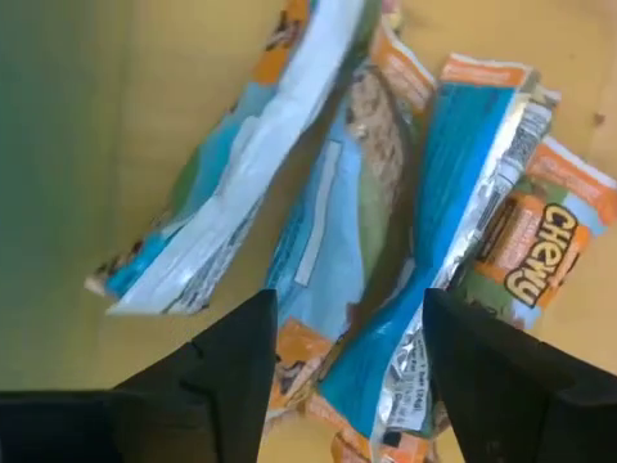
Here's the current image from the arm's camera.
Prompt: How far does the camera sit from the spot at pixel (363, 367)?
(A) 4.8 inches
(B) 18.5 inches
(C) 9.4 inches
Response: A

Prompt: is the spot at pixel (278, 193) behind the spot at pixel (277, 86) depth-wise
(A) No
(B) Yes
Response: B

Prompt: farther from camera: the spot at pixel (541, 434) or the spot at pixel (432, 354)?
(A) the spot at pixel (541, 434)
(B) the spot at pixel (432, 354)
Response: B

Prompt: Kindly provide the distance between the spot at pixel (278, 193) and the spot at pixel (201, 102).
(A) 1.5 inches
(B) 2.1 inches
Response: A

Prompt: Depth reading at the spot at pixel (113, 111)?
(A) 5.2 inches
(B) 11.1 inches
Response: A

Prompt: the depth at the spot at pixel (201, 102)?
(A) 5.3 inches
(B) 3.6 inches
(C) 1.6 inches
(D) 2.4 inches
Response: A

